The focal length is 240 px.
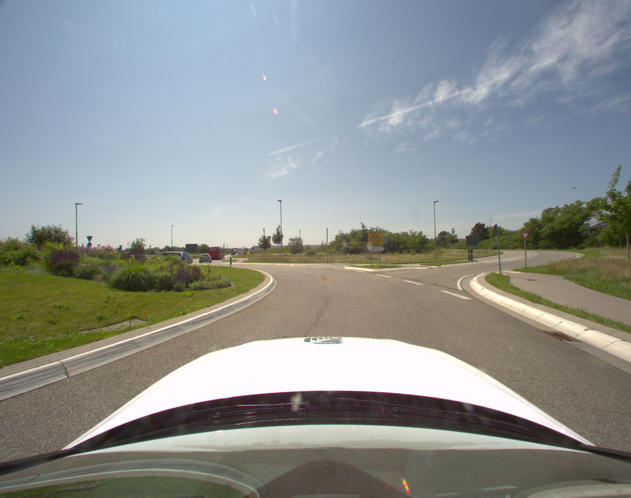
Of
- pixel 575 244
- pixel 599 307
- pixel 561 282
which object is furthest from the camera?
pixel 575 244

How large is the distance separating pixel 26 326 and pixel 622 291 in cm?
1634

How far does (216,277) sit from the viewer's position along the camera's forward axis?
8.66 metres

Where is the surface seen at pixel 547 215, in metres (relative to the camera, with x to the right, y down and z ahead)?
(59.93, -8.25, 62.10)

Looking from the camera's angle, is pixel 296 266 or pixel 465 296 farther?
pixel 296 266

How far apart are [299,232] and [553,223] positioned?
64.1 meters

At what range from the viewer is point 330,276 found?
13418 millimetres

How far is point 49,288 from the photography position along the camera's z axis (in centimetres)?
624

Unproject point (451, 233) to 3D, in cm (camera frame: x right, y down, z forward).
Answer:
(2656, -286, 4780)

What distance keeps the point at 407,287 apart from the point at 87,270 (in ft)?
37.4

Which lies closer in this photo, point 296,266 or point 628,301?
point 628,301

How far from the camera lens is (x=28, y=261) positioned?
8.91 m

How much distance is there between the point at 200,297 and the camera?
6.84m

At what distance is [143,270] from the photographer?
7546 mm

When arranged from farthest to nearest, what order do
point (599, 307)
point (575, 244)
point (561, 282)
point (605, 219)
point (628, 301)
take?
point (575, 244) → point (605, 219) → point (561, 282) → point (628, 301) → point (599, 307)

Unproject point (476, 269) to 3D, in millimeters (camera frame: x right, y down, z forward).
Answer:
(12228, 1680, 18480)

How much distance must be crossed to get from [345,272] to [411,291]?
23.7ft

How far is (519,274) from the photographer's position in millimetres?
14122

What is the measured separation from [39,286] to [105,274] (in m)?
1.82

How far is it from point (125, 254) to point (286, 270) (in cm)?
944

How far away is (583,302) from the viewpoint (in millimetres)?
6715

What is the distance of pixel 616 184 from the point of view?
1756cm

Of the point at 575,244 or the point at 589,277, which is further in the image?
the point at 575,244
